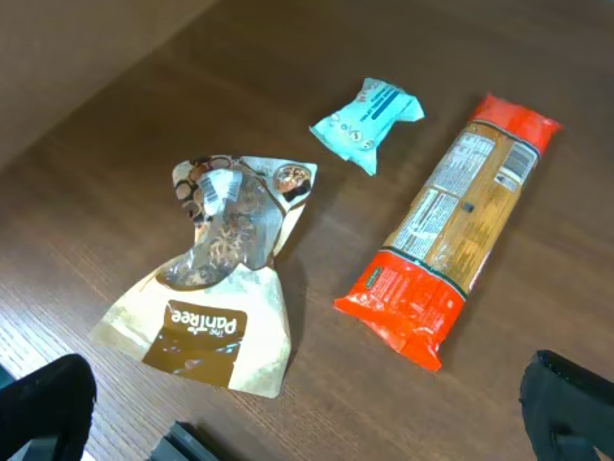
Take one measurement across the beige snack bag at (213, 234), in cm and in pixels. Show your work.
Actual span: about 19.8 cm
Endpoints: (183, 375), (231, 156)
Span in pixels = sqrt((231 - 183)^2 + (375 - 156)^2) = 224 px
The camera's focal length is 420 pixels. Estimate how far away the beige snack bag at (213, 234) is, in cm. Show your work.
Distance from the camera = focal length * actual span / span in pixels = 420 * 19.8 / 224 = 37.1 cm
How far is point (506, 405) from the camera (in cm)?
33.7
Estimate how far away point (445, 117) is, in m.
0.487
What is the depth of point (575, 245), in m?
0.403
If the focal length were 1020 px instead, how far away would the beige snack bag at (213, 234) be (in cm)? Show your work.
Distance from the camera = focal length * actual span / span in pixels = 1020 * 19.8 / 224 = 90.2 cm
